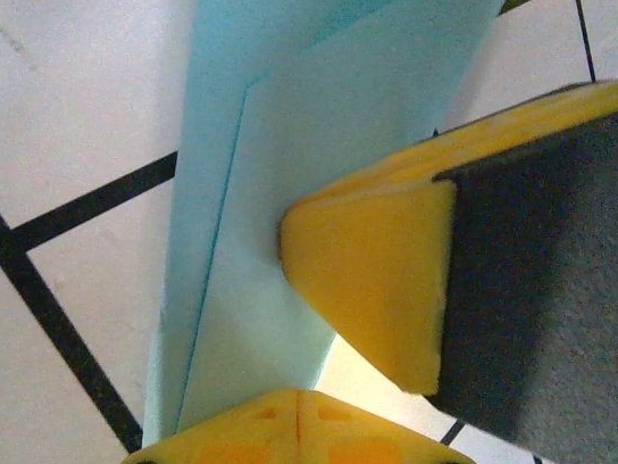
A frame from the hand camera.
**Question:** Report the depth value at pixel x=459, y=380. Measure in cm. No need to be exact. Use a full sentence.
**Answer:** The estimated depth of pixel x=459, y=380 from the camera is 6 cm.

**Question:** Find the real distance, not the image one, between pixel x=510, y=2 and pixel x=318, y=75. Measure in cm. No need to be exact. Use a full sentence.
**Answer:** The distance separating pixel x=510, y=2 and pixel x=318, y=75 is roughly 9 cm.

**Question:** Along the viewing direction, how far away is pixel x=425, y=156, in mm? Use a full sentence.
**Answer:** From the viewpoint of this photo, pixel x=425, y=156 is 82 mm away.

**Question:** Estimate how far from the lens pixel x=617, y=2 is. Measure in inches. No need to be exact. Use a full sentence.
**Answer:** In camera coordinates, pixel x=617, y=2 has a depth of 8 in.

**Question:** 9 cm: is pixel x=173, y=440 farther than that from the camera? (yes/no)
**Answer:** no

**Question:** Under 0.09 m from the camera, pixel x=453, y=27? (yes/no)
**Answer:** no

